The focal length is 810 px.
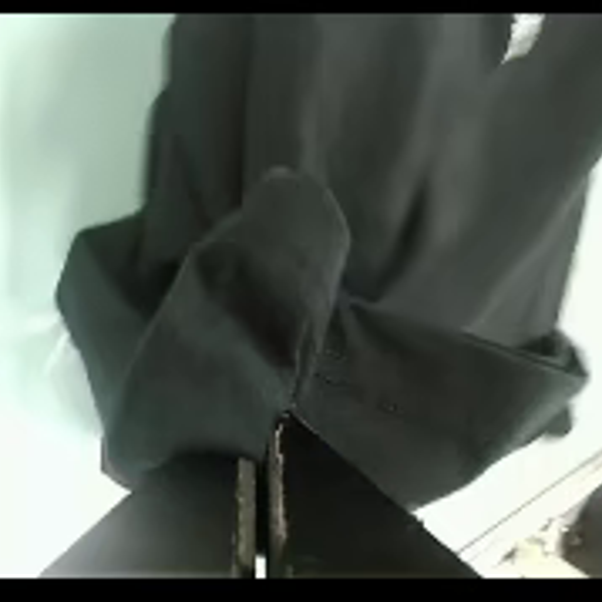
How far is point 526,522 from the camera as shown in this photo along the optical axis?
536 mm

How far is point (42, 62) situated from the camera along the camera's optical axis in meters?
0.215

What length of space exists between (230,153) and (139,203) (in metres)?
0.032

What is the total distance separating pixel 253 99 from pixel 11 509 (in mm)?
144

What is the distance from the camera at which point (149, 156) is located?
246mm

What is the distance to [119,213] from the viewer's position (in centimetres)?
24.3

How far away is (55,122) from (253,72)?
0.064 metres

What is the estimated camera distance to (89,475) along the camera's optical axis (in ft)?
0.834

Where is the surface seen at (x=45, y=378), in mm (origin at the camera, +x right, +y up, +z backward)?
(-75, -23, -234)

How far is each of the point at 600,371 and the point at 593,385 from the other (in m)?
0.011

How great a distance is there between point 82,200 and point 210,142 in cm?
4.2

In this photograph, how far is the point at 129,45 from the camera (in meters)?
0.235

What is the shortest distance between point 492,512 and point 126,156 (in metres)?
0.359

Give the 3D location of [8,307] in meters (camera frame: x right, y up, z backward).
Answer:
(-0.081, -0.002, -0.221)

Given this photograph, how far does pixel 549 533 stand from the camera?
0.555 metres

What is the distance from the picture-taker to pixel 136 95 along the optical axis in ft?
0.788

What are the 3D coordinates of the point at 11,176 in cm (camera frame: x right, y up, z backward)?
(-7.8, 3.3, -21.4)

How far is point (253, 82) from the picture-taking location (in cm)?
25.0
